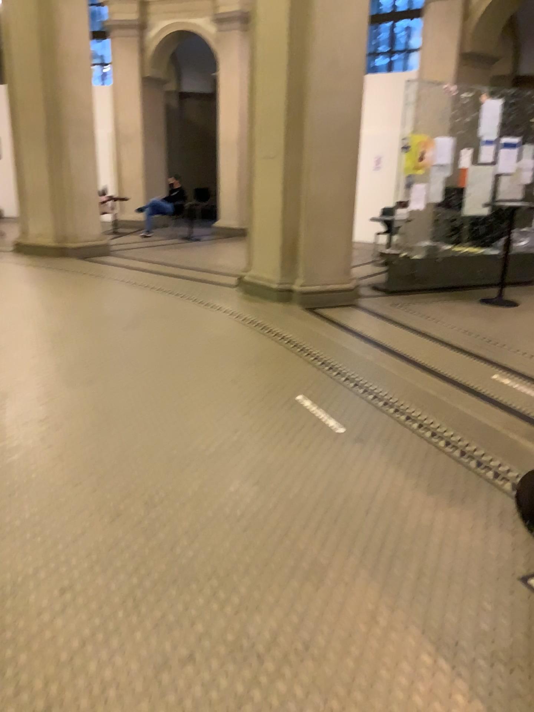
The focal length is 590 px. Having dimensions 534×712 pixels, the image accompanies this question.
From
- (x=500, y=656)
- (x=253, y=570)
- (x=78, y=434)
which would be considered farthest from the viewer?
(x=78, y=434)

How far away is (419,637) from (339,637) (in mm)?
268

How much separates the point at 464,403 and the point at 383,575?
192 cm

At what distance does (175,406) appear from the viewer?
3.71m

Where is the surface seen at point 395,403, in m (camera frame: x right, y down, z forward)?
(0.84, 0.36, 3.85)

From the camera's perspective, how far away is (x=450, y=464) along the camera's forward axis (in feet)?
10.1

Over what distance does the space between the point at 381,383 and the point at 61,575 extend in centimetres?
259

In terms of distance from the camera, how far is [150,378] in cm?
414

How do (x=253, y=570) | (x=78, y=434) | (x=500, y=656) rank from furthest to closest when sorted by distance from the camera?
(x=78, y=434) > (x=253, y=570) > (x=500, y=656)

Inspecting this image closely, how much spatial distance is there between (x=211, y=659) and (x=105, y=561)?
635mm

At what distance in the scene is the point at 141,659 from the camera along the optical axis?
1.83 metres

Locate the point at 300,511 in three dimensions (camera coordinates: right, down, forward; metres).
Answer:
(0.15, 0.73, 2.63)

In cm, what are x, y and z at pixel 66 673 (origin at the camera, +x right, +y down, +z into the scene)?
(-60, 98, 178)

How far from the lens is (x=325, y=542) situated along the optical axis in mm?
2418

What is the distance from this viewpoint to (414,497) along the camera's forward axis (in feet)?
9.07

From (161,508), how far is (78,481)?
488 millimetres

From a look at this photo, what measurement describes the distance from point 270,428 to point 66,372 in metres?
1.63

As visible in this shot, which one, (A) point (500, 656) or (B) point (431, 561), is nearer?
(A) point (500, 656)

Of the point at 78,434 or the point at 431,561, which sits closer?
the point at 431,561

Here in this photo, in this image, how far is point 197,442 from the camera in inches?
128

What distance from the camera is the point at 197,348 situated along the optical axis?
4.78m

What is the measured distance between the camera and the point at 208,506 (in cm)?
265
